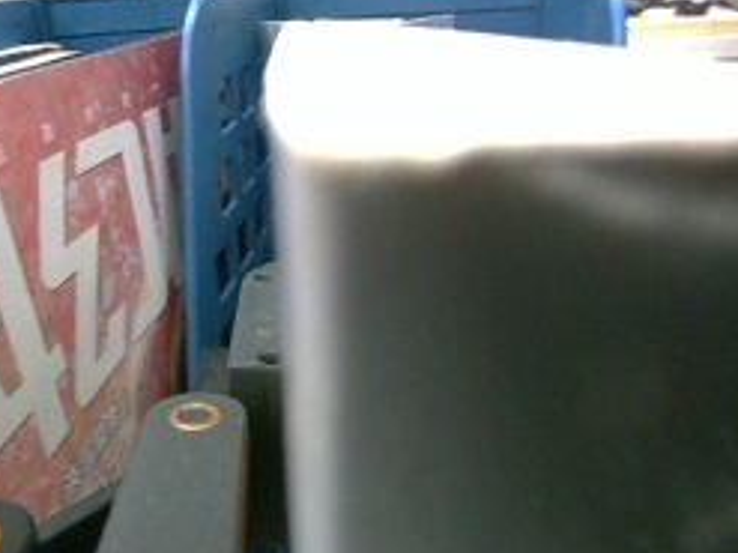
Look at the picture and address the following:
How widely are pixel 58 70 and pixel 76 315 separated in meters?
0.039

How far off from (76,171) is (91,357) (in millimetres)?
31

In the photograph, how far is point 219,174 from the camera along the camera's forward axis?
5.77 inches

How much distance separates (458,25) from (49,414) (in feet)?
0.542

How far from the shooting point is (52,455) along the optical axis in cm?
9.3

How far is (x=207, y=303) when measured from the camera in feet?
0.460

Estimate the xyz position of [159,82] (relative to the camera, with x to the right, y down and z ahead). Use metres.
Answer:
(-0.044, -0.040, 0.131)

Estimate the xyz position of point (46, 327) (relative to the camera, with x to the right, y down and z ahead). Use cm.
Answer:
(-4.8, 0.8, 9.2)

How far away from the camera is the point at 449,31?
203mm

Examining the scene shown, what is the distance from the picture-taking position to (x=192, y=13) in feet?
0.418

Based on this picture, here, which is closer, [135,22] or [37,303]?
[37,303]

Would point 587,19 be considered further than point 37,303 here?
Yes

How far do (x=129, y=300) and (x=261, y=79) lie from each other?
0.294 feet

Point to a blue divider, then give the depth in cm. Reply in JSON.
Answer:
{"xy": [222, 138], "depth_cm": 14.9}

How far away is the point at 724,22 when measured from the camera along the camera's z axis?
119.1 centimetres

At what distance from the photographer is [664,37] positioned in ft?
3.955

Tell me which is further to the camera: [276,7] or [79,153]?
[276,7]

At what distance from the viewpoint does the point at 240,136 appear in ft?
0.541
